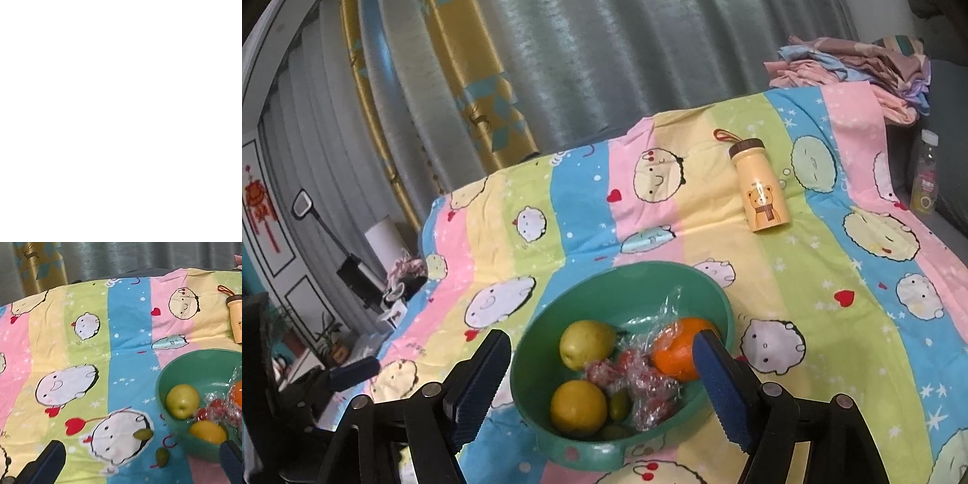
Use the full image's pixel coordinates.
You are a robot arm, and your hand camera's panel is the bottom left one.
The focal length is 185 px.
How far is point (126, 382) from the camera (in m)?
0.395
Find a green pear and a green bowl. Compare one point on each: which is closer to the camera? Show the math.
Green pear: pixel (183, 401), depth ≈ 27.5 cm
Green bowl: pixel (204, 357), depth ≈ 32.4 cm
Comparison: 27.5 < 32.4
Closer: green pear
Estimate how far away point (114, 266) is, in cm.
74.4
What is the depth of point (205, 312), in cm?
47.7
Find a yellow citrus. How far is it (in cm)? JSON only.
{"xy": [208, 432], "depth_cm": 22.6}
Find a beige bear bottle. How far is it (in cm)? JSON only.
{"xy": [241, 319], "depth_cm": 43.1}
